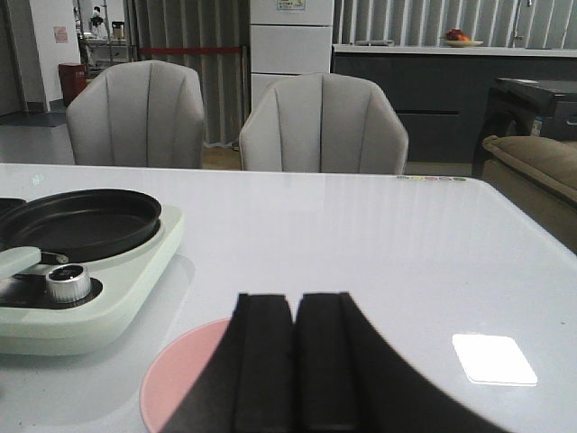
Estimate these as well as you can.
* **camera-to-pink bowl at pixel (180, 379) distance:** 32.1 cm
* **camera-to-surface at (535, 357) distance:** 41.1 cm
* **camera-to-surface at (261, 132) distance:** 129.1 cm
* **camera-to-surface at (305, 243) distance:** 62.4 cm
